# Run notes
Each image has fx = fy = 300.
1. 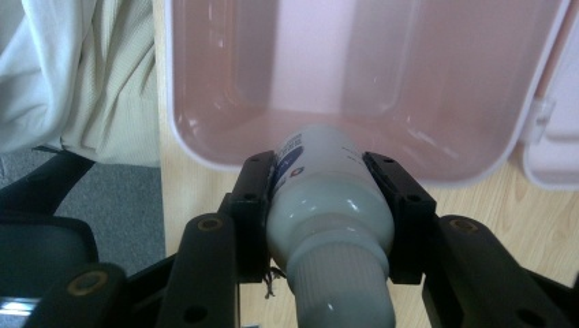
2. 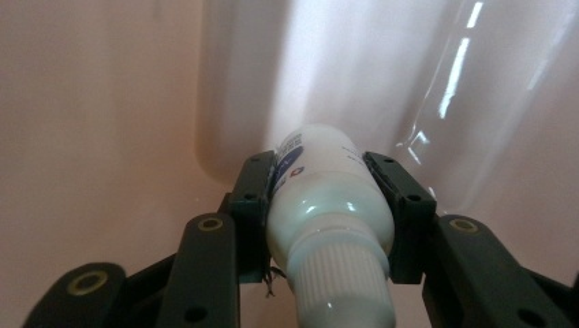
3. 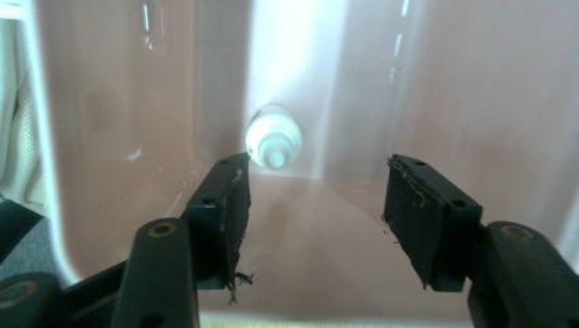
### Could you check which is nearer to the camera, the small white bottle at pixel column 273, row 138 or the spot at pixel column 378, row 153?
The small white bottle at pixel column 273, row 138

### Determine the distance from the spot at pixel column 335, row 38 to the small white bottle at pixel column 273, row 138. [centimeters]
~8.4 centimetres

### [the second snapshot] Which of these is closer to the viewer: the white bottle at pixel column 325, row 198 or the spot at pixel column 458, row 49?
The white bottle at pixel column 325, row 198

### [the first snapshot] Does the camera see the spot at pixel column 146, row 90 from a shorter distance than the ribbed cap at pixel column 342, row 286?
Nope

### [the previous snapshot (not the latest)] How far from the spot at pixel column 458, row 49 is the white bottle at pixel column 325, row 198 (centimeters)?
~9.2 centimetres

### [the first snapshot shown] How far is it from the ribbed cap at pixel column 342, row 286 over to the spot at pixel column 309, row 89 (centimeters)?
~20.7 centimetres

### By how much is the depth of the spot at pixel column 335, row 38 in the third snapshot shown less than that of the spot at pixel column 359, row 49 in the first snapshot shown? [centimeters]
4.8 centimetres

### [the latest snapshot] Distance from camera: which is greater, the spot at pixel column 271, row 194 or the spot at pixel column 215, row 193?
The spot at pixel column 271, row 194

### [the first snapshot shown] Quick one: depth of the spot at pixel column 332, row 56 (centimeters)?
~23.6 centimetres

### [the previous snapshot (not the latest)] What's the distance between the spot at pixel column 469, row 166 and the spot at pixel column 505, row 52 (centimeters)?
~5.0 centimetres

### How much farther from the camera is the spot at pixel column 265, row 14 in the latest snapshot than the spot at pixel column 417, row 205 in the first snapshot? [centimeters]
10.6 centimetres

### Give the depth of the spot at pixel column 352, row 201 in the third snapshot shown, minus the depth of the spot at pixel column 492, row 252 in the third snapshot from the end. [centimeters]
14.4 centimetres

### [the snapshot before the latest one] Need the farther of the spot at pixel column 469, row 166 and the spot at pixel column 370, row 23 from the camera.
The spot at pixel column 469, row 166

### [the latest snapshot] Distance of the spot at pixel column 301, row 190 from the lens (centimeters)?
~20.8 centimetres

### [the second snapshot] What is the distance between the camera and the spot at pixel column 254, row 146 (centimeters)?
~14.2 centimetres

